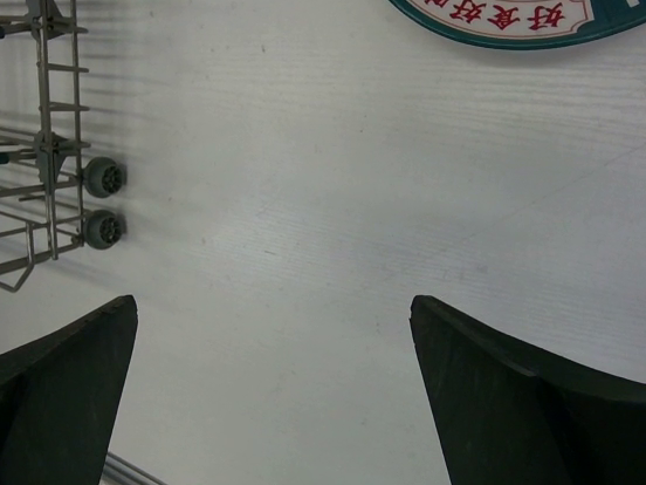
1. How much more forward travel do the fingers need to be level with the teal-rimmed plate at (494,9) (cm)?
15 centimeters
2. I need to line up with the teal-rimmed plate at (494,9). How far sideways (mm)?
right 110 millimeters
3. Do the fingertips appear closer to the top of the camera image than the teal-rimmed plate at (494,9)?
no
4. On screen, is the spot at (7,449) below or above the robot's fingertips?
below
